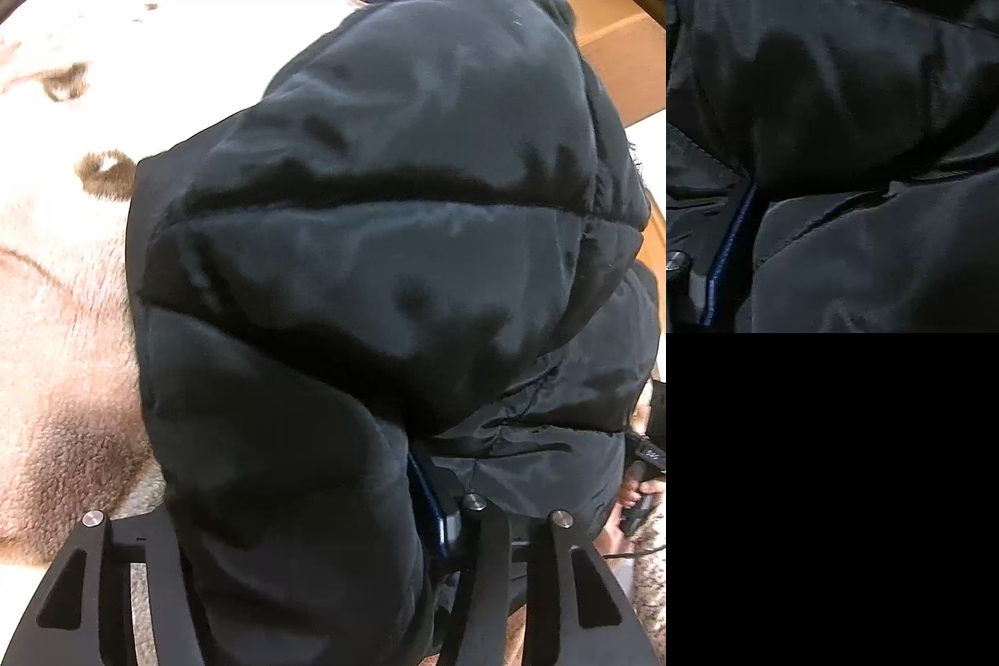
Work out how far the spot at pixel (885, 52) is from the camera's viewpoint. Use a full sentence. Answer: In camera coordinates, the spot at pixel (885, 52) has a depth of 74 millimetres.
Quick sanity check: the spot at pixel (910, 139) more than 110 millimetres out from the camera? Answer: No
Range to the spot at pixel (967, 106)? Use a full sentence. Answer: Measured from the camera, the spot at pixel (967, 106) is 74 millimetres away.
